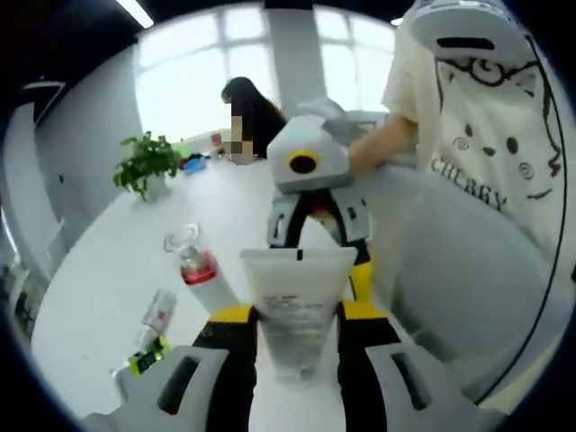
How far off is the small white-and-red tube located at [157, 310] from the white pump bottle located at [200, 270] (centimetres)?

18 centimetres

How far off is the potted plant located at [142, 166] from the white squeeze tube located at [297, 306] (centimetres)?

90 centimetres

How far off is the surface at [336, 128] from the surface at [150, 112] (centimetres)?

246 centimetres

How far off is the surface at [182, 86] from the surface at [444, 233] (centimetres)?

250 centimetres

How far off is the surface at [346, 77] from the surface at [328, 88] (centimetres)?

38 centimetres

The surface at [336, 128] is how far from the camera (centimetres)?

16 centimetres

